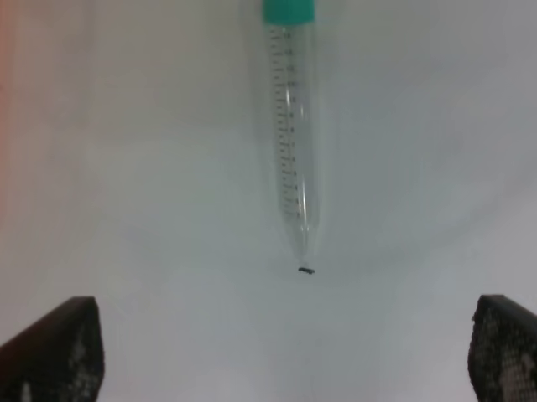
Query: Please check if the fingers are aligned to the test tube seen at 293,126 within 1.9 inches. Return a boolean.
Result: True
